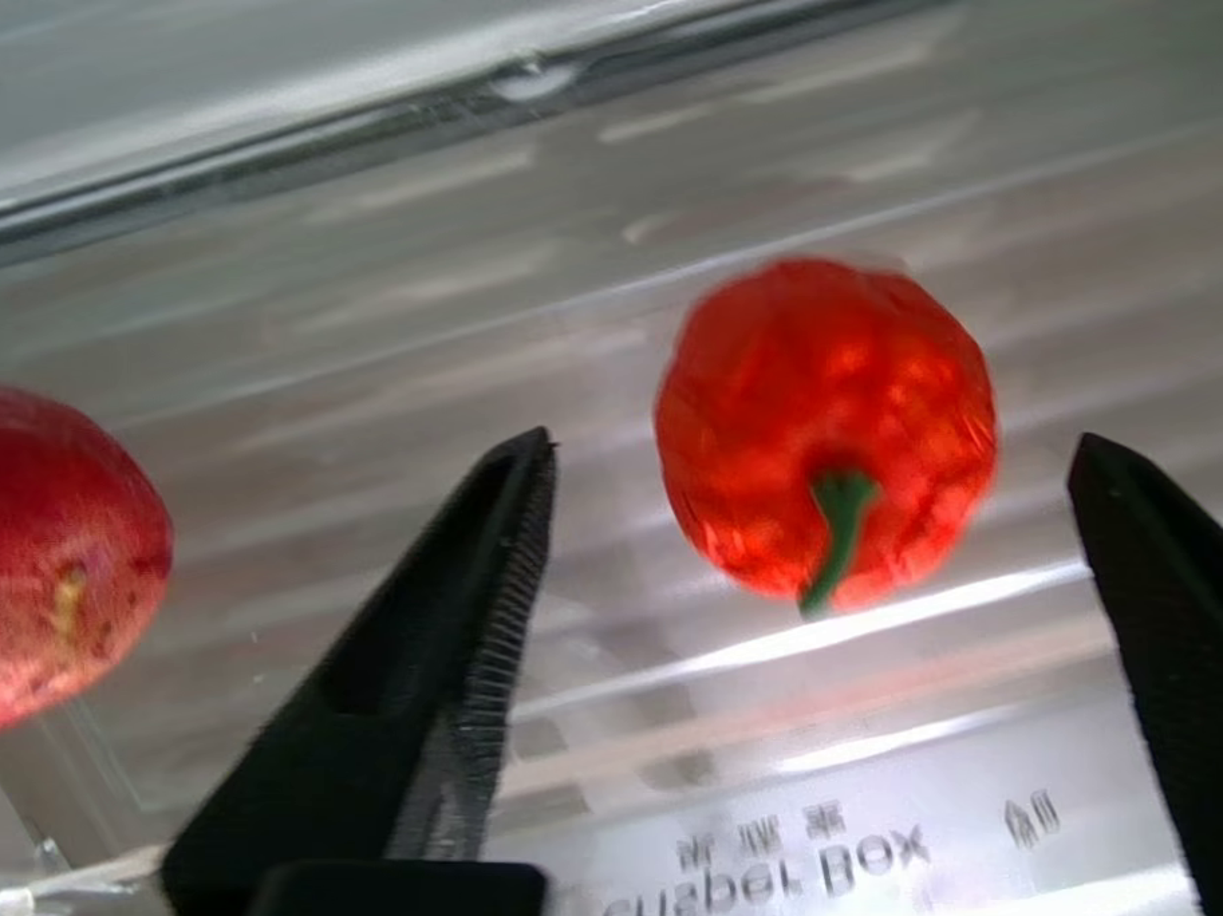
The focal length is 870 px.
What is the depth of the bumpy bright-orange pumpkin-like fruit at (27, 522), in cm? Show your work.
True size ~ 7.1 cm
Endpoints: (27, 394), (27, 715)
Apparent size = 715 - 394 = 321 px
Depth = focal length * true size / apparent size = 870 * 7.1 / 321 = 19.2 cm
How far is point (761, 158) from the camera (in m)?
0.230
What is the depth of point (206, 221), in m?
0.221
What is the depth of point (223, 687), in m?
0.256
